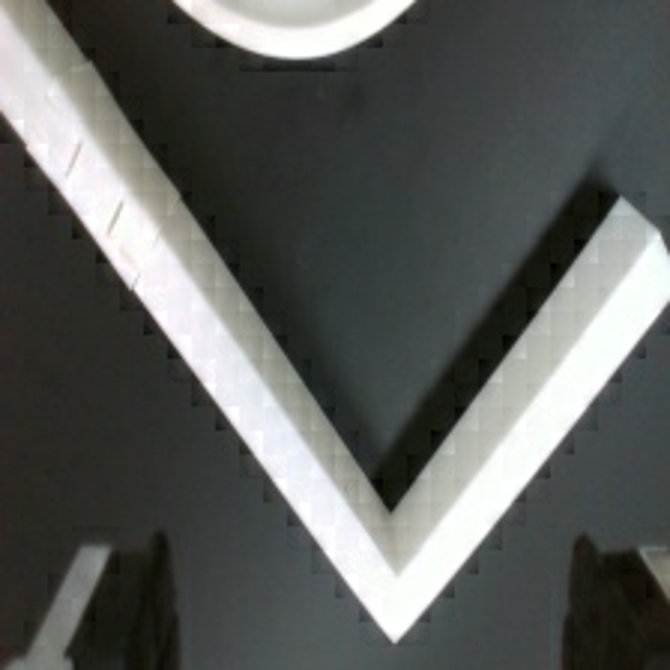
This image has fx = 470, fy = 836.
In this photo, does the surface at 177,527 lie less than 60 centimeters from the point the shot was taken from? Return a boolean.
true
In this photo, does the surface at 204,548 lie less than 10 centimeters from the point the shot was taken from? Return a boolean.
false
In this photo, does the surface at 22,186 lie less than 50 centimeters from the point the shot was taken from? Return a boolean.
true
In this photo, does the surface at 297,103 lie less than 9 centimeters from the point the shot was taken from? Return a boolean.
false
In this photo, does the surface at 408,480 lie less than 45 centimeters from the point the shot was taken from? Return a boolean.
true
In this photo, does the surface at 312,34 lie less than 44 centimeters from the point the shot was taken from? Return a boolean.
true
